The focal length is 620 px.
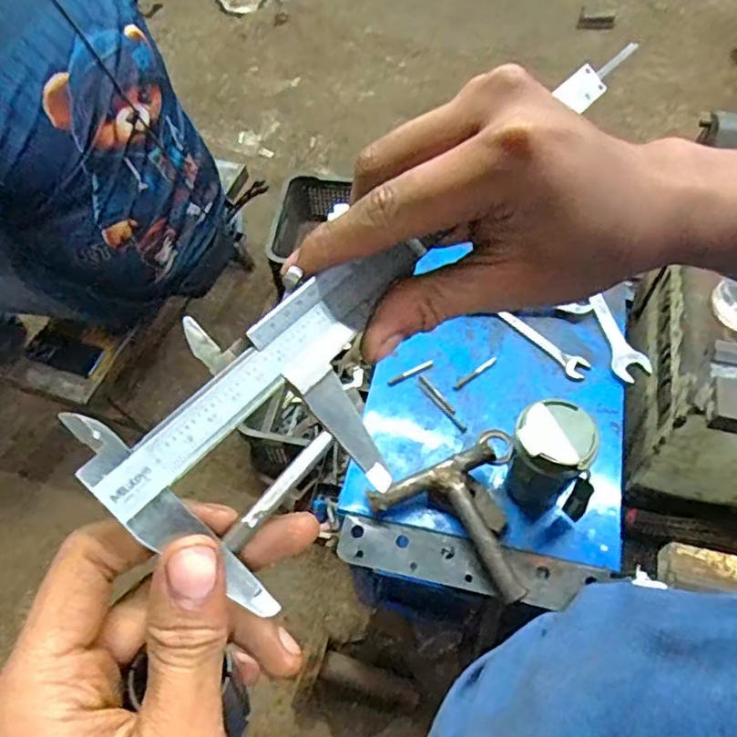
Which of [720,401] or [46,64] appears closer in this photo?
[720,401]

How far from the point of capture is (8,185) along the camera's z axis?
1.049 metres

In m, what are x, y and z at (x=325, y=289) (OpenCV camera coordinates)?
(-0.015, -0.027, 0.214)

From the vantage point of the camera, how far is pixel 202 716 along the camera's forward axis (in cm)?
16.0

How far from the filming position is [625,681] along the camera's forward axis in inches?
11.53

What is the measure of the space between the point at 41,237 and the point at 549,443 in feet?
3.247

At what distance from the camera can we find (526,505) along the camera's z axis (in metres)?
0.736

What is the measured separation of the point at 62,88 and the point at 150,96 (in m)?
0.161

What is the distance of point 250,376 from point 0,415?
1621mm

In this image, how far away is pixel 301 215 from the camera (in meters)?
1.763

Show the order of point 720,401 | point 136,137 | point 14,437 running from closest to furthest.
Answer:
point 720,401
point 136,137
point 14,437

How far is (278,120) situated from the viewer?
2.080m

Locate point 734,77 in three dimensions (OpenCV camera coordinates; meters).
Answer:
(1.324, -1.051, 2.232)

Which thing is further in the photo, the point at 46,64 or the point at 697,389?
the point at 46,64

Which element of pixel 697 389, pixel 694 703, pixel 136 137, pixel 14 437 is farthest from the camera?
pixel 14 437

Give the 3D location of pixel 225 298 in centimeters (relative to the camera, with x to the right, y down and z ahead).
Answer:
(-39.8, -19.5, 171.9)

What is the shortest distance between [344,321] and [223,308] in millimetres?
1557

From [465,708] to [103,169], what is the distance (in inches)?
40.08

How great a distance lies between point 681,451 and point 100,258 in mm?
1044

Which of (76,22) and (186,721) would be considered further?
(76,22)

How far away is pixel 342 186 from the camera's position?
176.5 centimetres

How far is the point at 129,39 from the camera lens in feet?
3.455

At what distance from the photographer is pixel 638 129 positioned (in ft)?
7.333
